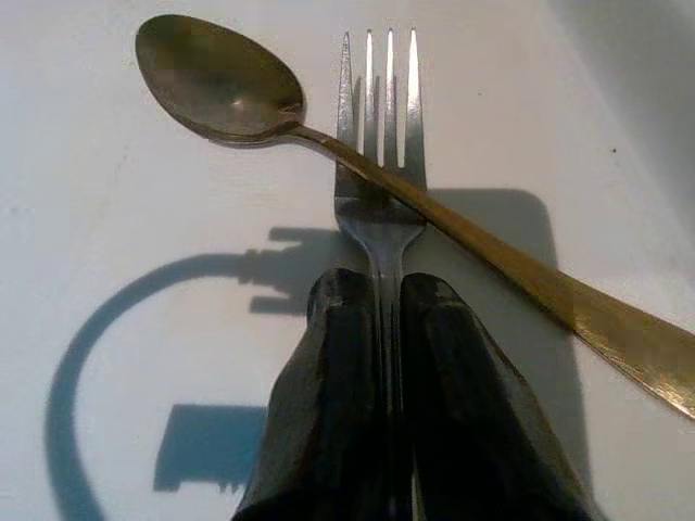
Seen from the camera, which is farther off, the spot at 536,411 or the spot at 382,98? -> spot at 382,98
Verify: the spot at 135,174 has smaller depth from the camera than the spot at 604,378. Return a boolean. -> false
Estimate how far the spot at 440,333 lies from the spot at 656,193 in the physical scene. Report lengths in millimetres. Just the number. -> 82
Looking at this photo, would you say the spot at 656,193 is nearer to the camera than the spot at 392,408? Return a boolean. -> false
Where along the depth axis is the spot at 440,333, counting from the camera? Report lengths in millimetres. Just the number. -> 71
